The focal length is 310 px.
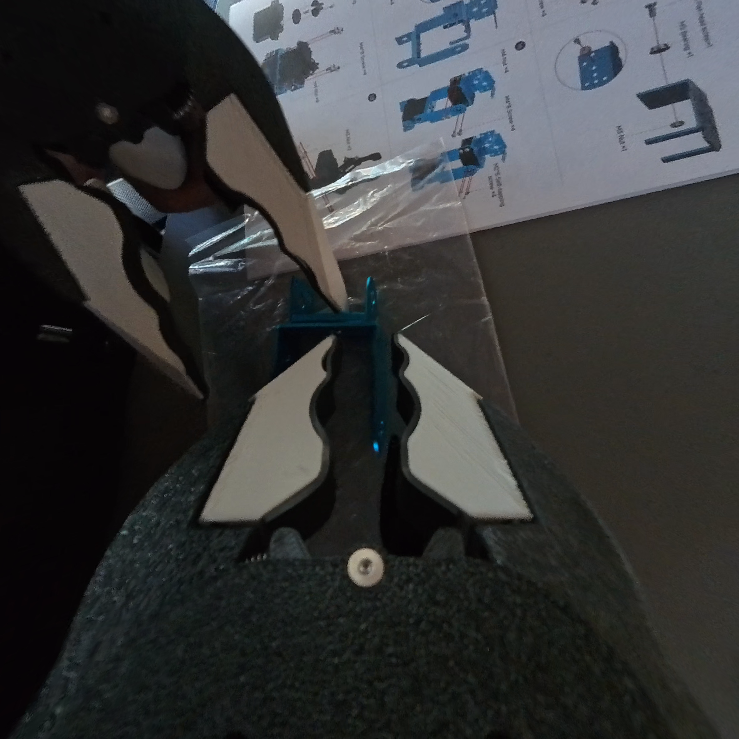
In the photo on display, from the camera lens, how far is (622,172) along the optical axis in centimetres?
15.5

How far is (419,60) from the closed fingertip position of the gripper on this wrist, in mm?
178

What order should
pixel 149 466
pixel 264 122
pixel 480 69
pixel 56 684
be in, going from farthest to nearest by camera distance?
pixel 149 466 → pixel 480 69 → pixel 264 122 → pixel 56 684

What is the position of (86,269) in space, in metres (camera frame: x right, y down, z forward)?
(-0.110, -0.039, 0.120)

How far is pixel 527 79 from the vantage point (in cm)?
17.1

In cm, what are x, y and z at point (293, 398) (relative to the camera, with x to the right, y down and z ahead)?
(-2.3, 0.9, 9.5)

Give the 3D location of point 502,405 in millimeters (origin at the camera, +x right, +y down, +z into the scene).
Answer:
(67, 18, 156)

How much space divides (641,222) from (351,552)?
0.221 meters

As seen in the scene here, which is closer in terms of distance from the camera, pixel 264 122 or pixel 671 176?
pixel 264 122

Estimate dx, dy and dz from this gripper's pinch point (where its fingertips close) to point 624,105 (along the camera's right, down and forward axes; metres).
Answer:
(0.130, -0.119, 0.005)

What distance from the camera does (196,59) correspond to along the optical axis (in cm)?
10.7

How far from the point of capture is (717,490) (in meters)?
0.132

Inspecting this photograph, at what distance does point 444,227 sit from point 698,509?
0.176 meters

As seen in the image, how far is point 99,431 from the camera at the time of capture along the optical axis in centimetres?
20.2

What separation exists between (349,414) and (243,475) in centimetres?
10.5

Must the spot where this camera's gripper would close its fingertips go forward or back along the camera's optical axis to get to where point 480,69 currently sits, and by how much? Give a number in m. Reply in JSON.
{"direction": "forward", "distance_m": 0.025}

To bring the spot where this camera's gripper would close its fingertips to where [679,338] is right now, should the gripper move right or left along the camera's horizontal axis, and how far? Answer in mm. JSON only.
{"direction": "right", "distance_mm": 142}

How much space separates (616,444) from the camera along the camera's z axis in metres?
0.143

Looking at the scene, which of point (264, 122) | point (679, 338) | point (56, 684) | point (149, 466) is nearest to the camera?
point (56, 684)

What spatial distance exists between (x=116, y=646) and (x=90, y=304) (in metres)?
0.128

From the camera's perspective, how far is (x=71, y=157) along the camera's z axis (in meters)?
0.122

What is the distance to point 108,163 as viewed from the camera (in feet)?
0.390

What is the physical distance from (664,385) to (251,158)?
203 millimetres

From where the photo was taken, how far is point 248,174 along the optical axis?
12.4 cm

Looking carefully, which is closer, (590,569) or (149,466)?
(590,569)

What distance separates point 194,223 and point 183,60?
0.126 metres

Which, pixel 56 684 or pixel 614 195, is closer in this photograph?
pixel 56 684
